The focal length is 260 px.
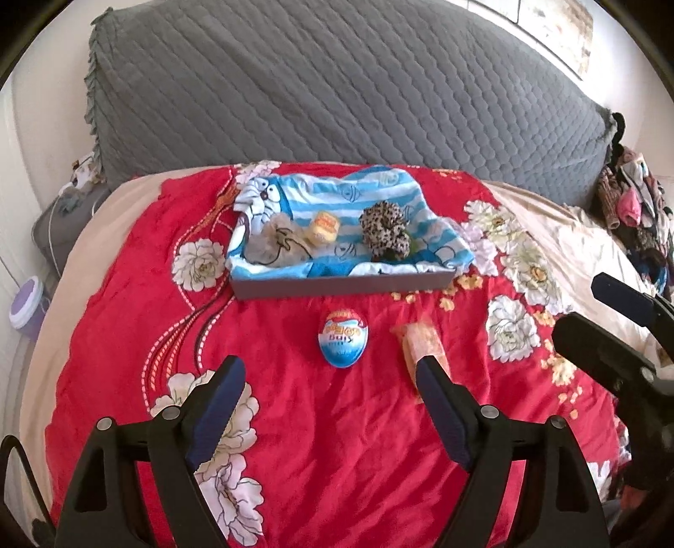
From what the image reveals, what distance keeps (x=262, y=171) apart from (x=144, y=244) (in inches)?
11.93

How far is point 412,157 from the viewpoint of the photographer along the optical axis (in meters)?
0.647

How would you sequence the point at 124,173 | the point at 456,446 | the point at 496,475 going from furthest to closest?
the point at 124,173 > the point at 456,446 > the point at 496,475

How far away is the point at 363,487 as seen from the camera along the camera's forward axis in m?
0.190

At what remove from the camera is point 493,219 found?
46.1 centimetres

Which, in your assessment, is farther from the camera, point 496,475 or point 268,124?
point 268,124

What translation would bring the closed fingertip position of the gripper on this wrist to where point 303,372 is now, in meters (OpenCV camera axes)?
(-0.032, 0.056, 0.140)

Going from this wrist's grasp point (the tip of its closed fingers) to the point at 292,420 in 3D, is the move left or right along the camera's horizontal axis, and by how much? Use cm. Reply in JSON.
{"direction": "left", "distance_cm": 4.1}

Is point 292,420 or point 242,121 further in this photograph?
point 242,121

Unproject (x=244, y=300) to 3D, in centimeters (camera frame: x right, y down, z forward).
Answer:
(-11.5, 1.5, 32.4)

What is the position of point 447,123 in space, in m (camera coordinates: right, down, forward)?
(0.328, -0.474, 0.583)

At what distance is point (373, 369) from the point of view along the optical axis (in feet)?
0.892

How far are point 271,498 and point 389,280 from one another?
0.284 m

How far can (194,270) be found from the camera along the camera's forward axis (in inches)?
13.45

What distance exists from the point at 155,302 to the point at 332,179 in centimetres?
36.0

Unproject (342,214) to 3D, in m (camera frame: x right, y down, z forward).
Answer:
(0.017, -0.128, 0.439)

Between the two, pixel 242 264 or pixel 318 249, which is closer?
pixel 242 264

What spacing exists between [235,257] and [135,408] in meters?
0.215

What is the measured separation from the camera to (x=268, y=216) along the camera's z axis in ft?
1.362

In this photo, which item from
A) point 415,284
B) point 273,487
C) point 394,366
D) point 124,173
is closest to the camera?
point 273,487

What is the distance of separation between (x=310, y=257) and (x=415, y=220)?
7.43 inches

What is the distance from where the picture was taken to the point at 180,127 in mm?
486

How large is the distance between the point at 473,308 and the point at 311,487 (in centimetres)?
29.8

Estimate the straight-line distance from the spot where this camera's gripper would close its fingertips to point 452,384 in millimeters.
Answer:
63

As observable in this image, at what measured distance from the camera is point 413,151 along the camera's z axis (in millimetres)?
637

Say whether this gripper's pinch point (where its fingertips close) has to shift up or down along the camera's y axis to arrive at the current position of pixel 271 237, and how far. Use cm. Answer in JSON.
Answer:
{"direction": "up", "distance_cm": 10.5}

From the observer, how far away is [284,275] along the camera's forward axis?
0.977ft
